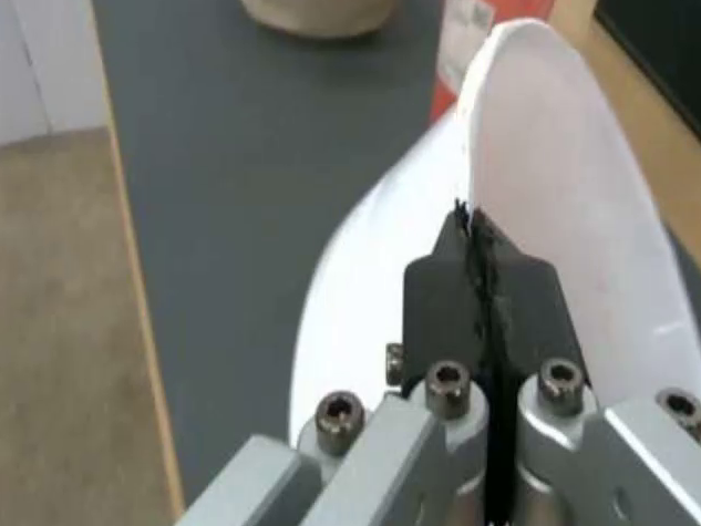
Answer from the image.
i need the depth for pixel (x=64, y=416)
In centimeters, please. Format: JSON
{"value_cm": 106.8}

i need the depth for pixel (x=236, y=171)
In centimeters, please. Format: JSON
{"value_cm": 40.6}

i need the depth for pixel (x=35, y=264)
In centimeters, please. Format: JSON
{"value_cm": 122.7}

